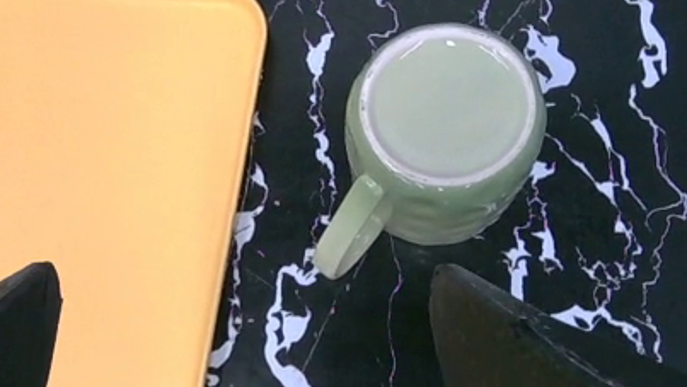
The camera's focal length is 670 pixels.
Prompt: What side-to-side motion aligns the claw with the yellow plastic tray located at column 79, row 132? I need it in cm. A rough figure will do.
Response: left 10

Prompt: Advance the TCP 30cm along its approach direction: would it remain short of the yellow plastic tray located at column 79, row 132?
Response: no

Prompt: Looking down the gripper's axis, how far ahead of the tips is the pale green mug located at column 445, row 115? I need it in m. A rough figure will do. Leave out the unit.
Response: 0.12

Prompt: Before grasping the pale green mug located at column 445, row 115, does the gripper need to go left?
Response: no

